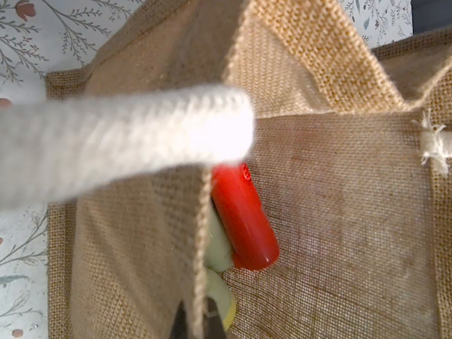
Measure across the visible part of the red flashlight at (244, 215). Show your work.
Physical span ≈ 3.4 cm
Edges: (222, 223), (262, 209)
Span in pixels = √((262 - 222)² + (223 - 209)²) = 42 px
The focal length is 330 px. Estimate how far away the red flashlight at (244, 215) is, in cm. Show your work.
Distance = focal length · physical span / span in pixels = 330 · 3.4 / 42 = 26.7 cm
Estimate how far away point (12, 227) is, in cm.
25.1
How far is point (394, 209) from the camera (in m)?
0.208
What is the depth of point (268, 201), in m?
0.280
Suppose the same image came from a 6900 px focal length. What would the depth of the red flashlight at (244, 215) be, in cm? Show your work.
Distance = focal length · physical span / span in pixels = 6900 · 3.4 / 42 = 558.6 cm
